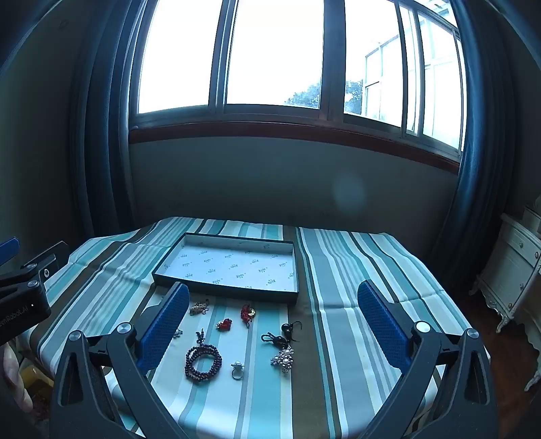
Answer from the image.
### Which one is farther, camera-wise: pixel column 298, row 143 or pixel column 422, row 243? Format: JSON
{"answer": "pixel column 422, row 243"}

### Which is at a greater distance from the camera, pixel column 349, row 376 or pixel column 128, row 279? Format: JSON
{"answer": "pixel column 128, row 279"}

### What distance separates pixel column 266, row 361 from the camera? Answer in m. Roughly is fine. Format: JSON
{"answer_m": 0.29}

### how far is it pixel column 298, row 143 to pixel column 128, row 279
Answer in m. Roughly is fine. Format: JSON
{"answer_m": 0.85}

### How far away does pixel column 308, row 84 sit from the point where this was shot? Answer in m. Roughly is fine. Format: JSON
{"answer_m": 0.90}

